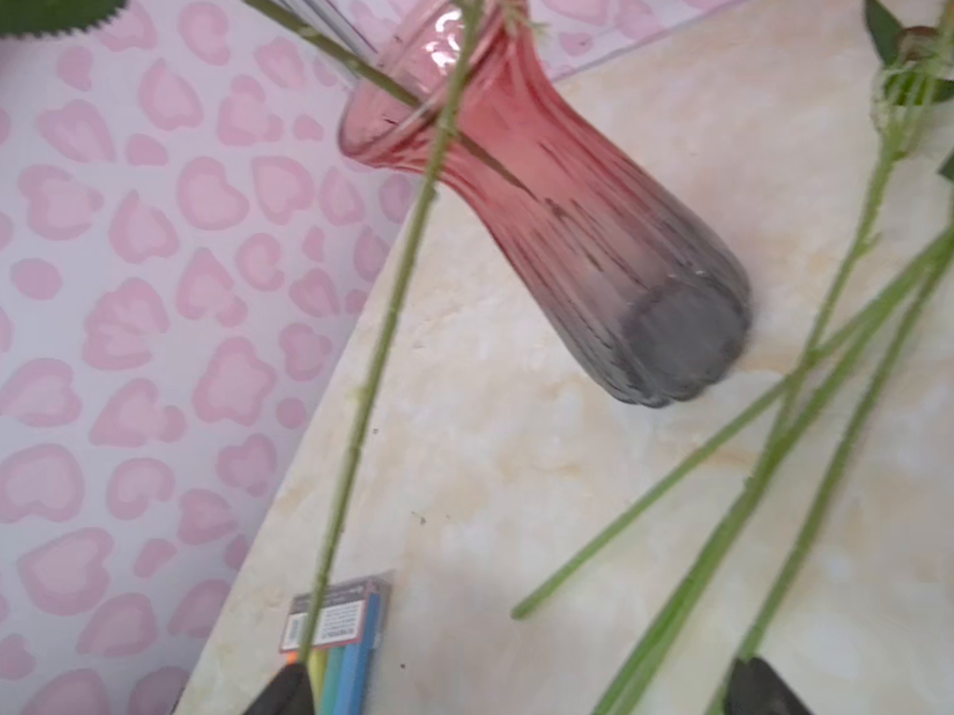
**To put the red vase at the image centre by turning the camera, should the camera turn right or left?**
right

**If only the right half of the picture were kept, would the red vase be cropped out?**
no

